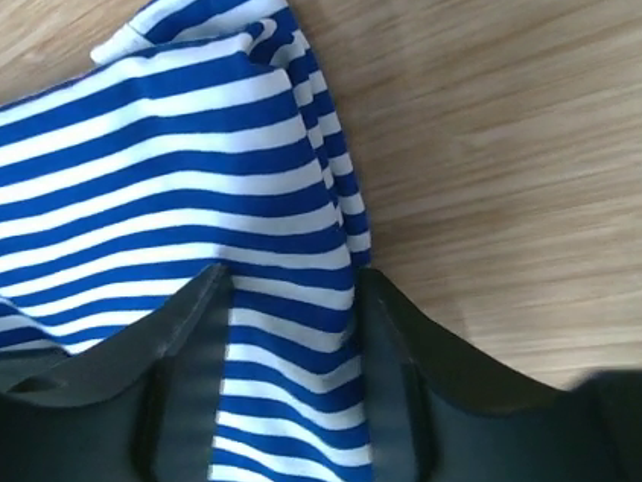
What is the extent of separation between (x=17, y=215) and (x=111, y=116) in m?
0.05

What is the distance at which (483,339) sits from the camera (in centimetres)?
14.8

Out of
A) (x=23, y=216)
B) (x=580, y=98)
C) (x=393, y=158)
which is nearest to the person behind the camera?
(x=580, y=98)

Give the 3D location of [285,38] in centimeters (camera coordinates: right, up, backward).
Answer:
(-0.8, 4.3, -12.5)

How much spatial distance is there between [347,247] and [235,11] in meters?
0.06

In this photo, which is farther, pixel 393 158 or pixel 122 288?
pixel 122 288

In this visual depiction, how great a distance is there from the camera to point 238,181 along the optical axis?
0.422 feet

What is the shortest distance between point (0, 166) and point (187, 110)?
0.06 metres

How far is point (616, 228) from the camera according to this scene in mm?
123

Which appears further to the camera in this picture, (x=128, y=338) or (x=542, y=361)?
(x=542, y=361)

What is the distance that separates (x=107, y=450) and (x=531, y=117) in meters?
0.10

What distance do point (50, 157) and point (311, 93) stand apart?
0.227ft

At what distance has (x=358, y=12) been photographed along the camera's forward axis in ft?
0.41

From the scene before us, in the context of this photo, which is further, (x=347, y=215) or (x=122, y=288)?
(x=122, y=288)

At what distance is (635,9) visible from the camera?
10.4cm

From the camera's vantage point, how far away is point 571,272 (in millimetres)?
131

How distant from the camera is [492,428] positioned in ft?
0.15

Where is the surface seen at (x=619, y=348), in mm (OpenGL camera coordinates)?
(66, -24, -134)

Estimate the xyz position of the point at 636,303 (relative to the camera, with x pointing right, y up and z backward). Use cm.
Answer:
(6.7, -1.3, -12.8)

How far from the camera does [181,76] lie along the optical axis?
0.12m

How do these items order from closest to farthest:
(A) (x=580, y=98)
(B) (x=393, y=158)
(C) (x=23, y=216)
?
1. (A) (x=580, y=98)
2. (B) (x=393, y=158)
3. (C) (x=23, y=216)

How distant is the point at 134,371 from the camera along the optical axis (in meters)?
0.08

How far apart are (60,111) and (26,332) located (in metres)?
0.08
